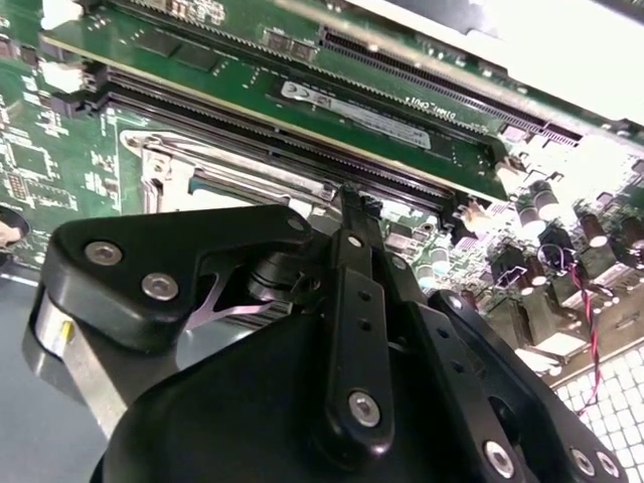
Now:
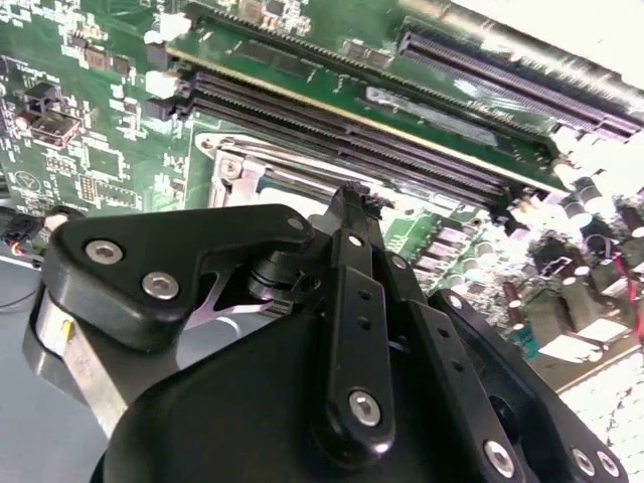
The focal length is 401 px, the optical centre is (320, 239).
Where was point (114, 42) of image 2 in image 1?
[16, 30]
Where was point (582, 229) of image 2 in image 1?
[539, 237]
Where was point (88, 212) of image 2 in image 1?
[22, 212]
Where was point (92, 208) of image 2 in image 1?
[26, 208]
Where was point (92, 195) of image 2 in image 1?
[23, 194]
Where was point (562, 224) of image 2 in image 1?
[517, 232]
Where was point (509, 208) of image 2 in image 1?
[455, 215]
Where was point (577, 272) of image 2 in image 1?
[534, 282]
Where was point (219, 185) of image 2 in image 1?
[150, 186]
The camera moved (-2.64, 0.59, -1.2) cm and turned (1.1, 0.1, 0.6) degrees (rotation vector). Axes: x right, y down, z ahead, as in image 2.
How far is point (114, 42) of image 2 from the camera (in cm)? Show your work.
Same point in image 1: (16, 30)
Lens distortion: small
With the camera's turn undone = (16, 30) rotated by (-1.1, -0.1, -0.6) degrees = (16, 43)
Parallax in x = 16 - 114 = -98 px
Pixels from centre = 16 - 320 = -304 px
Depth = (focal length * move right - pixels from centre * move ahead) / parallax = (401 * (-2.64) - (-304) * (-1.2)) / (-98) = (-1058.64 - 364.8) / (-98) = -1423.44 / (-98) = 14.5 cm
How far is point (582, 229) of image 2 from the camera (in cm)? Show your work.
Same point in image 1: (539, 237)
Lens distortion: small
With the camera's turn undone = (539, 237) rotated by (-1.1, -0.1, -0.6) degrees = (538, 242)
Parallax in x = 538 - 582 = -44 px
Pixels from centre = 538 - 320 = 218 px
Depth = (focal length * move right - pixels from centre * move ahead) / parallax = (401 * (-2.64) - 218 * (-1.2)) / (-44) = (-1058.64 - (-261.6)) / (-44) = -797.04 / (-44) = 18.1 cm
